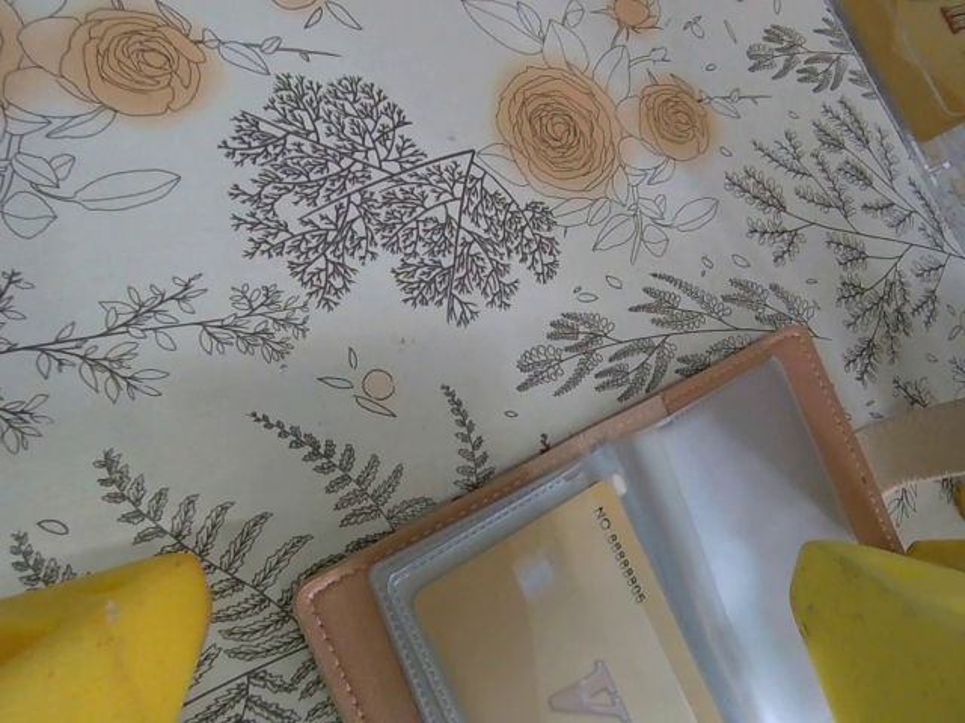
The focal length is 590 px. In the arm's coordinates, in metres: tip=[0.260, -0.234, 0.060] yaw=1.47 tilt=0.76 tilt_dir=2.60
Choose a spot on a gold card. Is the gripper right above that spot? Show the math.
Gold card: pixel (558, 618)
Going straight down, the gripper lands at: (438, 557)
Gap right in the picture ~ 0.028 m
Gap up in the picture ~ -0.014 m
Picture right, in the arm's axes = (cos(yaw), sin(yaw)) = (cos(1.47), sin(1.47)) = (0.101, 0.995)
Picture up, in the arm's axes = (-sin(yaw), cos(yaw)) = (-0.995, 0.101)
Move = gap right * picture right + gap up * picture up = 0.028 * (0.101, 0.995) + (-0.014) * (-0.995, 0.101) = (0.017, 0.026) m
Goal = tip + move = (0.260, -0.234) + (0.017, 0.026) = (0.277, -0.208) m
Length of the move = sqrt(0.017**2 + 0.026**2) = 0.031 m
Lined up (within 0.02 m)? 0.031 >= 0.02, so no
